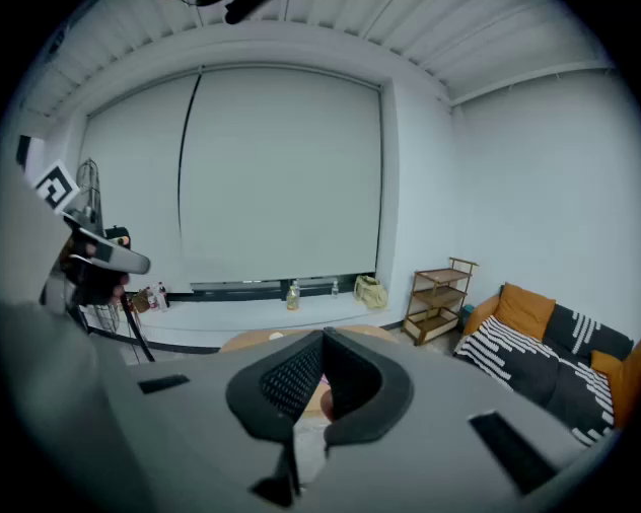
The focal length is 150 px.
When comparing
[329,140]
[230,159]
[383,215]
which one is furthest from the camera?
[383,215]

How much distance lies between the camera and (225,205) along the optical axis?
3.398 feet

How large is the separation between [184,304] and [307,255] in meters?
1.24

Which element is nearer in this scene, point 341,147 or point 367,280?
point 341,147

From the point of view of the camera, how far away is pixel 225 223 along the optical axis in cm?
106.4

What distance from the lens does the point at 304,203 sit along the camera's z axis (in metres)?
1.20

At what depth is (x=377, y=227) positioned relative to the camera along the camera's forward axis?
143.6 cm

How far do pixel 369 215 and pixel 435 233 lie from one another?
771mm

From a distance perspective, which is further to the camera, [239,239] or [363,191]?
[363,191]

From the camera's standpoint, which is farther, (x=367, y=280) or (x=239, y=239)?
(x=367, y=280)

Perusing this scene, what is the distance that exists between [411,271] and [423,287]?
0.954ft

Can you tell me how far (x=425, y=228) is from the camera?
4.393 feet

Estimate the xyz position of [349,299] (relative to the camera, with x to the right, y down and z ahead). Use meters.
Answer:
(0.279, 0.418, 1.444)

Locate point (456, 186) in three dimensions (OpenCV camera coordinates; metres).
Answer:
(1.630, -0.839, 1.373)

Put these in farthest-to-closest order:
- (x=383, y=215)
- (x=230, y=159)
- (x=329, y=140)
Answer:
(x=383, y=215) → (x=329, y=140) → (x=230, y=159)

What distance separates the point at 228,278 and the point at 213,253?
0.762ft

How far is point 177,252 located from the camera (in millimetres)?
993

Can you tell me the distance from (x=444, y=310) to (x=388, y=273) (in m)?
1.09

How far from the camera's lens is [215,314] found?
3.499 feet

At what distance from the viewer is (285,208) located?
116.5 centimetres

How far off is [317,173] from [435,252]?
4.805 feet

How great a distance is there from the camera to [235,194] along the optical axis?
1.04 m

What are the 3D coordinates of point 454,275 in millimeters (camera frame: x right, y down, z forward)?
(1373, 197, 1270)
